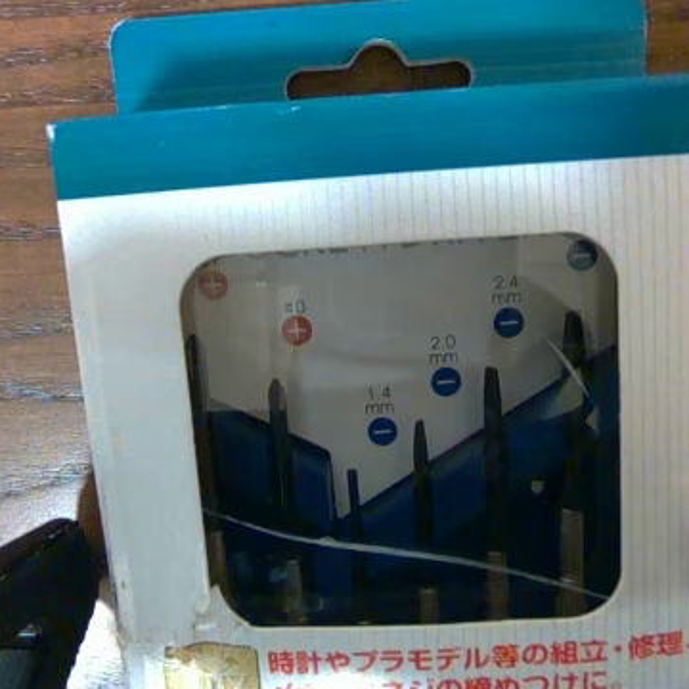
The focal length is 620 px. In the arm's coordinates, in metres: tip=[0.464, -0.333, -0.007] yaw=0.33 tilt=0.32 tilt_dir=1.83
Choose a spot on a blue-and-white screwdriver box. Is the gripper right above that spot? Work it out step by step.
Blue-and-white screwdriver box: at (399, 345)
Spot straight below the gripper: (371, 569)
Offset right in the image ≈ 0.003 m
Offset up in the image ≈ 0.037 m
Image right, in the arm's axes = (cos(yaw), sin(yaw)) = (cos(0.33), sin(0.33)) = (0.946, 0.324)
Image up, in the arm's axes = (-sin(yaw), cos(yaw)) = (-0.324, 0.946)
Move = offset right * image right + offset up * image up = 0.003 * (0.946, 0.324) + 0.037 * (-0.324, 0.946) = (-0.009, 0.036) m
New position = tip + move = (0.464, -0.333) + (-0.009, 0.036) = (0.455, -0.297) m
Distance to move = sqrt((-0.009)^2 + 0.036^2) = 0.037 m
Lined up (within 0.02 m)? 0.037 >= 0.02, so no
